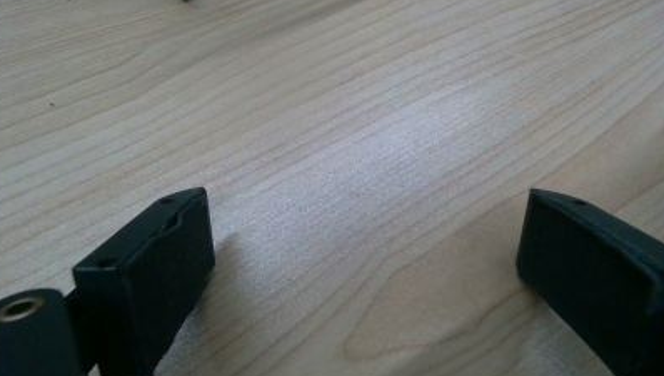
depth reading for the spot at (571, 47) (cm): 14.0
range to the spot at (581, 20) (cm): 14.8
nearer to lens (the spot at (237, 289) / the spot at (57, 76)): spot at (237, 289)
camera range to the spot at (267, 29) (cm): 14.4
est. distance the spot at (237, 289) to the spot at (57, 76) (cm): 10.9
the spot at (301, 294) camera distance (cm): 9.7
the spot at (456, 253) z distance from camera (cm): 10.2
